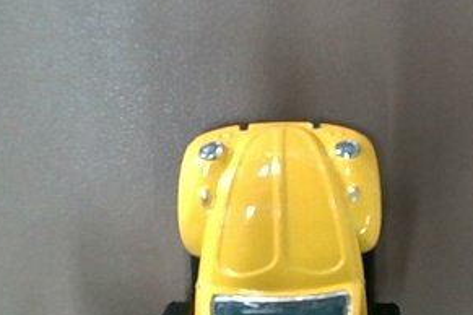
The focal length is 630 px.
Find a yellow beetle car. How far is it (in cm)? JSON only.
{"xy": [277, 197], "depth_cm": 13.9}
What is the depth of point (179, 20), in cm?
15.7
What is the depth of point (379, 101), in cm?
16.3
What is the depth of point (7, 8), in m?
0.154
